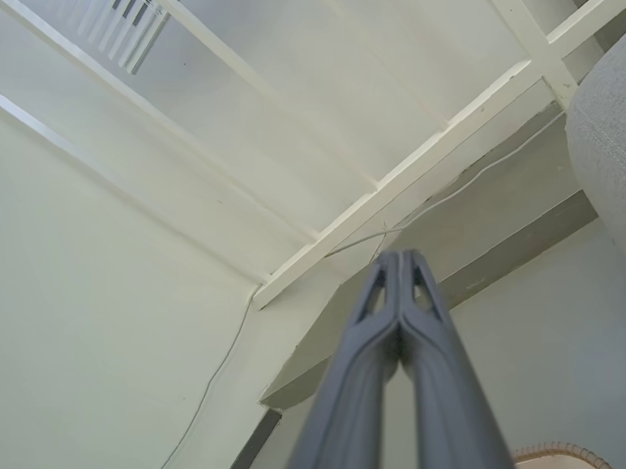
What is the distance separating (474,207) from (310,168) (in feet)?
1.539

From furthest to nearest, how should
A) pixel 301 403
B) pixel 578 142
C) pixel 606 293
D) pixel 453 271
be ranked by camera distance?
pixel 301 403 → pixel 453 271 → pixel 606 293 → pixel 578 142

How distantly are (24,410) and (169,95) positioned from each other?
74.0cm

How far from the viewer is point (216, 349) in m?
1.038

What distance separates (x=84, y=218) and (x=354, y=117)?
0.646m

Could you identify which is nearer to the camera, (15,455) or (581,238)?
(581,238)

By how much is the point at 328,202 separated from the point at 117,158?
0.509m

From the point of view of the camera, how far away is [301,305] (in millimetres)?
1113

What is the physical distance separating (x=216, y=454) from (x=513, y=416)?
0.787 meters

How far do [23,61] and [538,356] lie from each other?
3.720 ft

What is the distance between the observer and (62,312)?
92.8 centimetres

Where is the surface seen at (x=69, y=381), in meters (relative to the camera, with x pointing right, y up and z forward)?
(-0.513, -0.313, 0.935)

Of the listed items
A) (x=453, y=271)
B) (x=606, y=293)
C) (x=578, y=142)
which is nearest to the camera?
(x=578, y=142)

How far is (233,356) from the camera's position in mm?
1053

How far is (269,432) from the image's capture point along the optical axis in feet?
3.567

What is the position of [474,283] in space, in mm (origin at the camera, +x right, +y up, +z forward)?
(317, -97, 739)

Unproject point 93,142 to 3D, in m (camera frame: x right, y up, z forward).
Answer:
(-0.469, 0.199, 0.943)

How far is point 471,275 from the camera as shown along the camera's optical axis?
2.394 feet

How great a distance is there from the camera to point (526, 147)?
0.793 metres

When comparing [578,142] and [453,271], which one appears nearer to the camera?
[578,142]

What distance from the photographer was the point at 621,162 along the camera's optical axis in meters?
0.267

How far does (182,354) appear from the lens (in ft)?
3.319

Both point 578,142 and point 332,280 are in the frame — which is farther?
point 332,280
